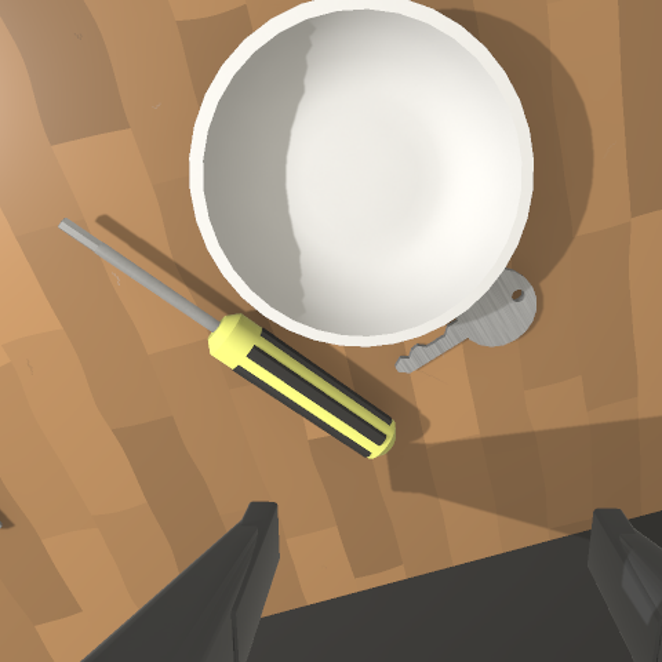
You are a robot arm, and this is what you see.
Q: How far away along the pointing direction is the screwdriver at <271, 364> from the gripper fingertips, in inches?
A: About 0.7 in, forward only.
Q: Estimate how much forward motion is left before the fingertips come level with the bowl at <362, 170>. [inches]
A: That'd be 1.0 in.
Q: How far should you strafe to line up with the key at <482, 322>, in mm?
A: Just about 16 mm to the right.
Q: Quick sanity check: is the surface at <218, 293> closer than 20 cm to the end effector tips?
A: yes
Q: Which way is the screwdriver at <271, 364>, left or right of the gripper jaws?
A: Should be left.
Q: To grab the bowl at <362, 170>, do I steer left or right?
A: Left.
